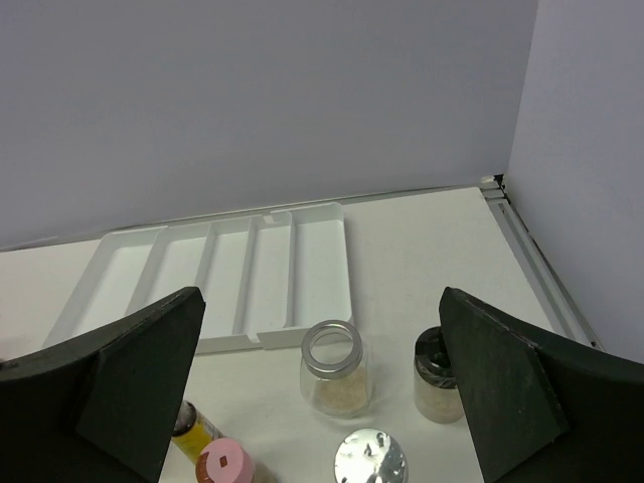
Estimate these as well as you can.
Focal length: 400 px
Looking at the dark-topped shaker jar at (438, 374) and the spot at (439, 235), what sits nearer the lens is the dark-topped shaker jar at (438, 374).
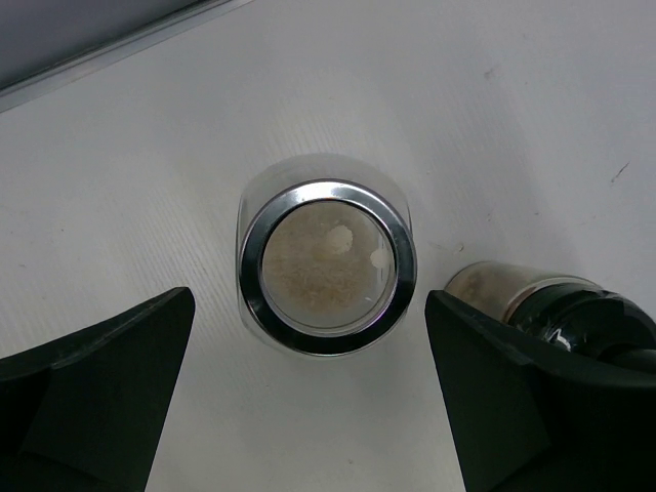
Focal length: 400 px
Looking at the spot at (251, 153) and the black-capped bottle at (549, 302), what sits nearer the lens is the black-capped bottle at (549, 302).
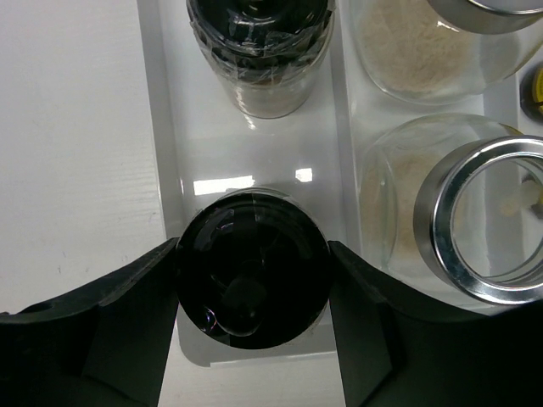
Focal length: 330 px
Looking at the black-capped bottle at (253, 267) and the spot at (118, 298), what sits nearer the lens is the spot at (118, 298).
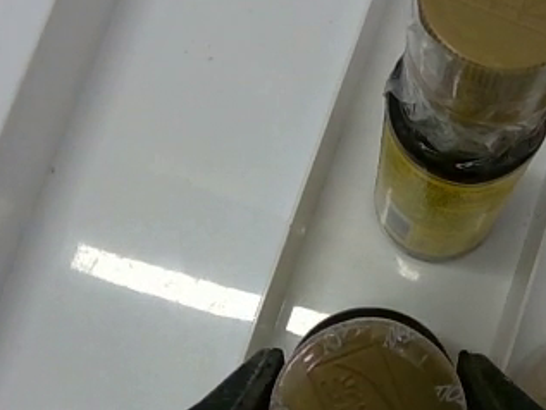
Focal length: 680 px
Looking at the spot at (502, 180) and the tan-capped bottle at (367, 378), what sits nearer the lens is the tan-capped bottle at (367, 378).
